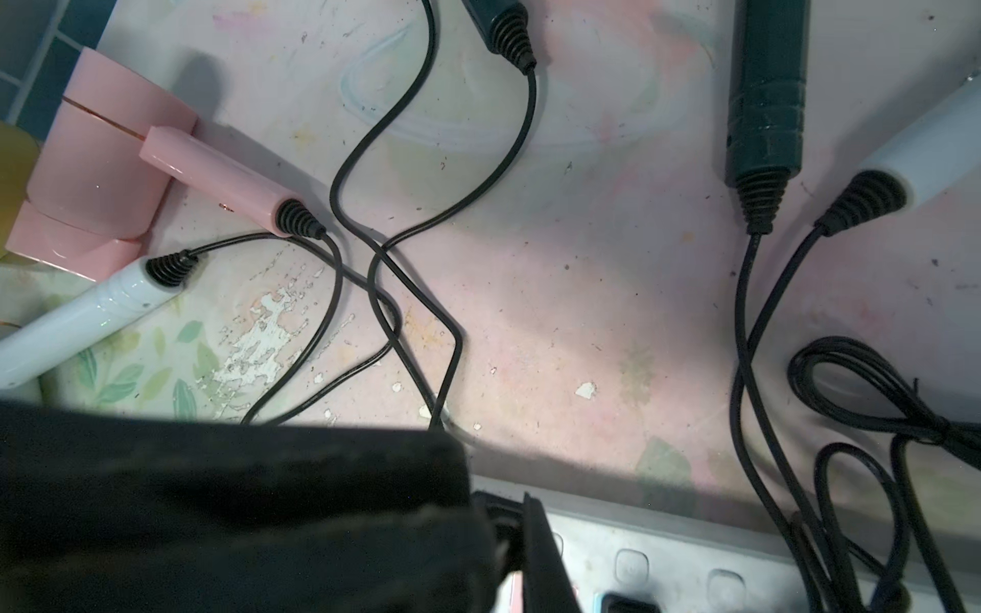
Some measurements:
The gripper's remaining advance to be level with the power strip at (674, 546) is 4.1 cm.
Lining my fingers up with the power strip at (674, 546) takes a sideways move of 8.7 cm to the right.
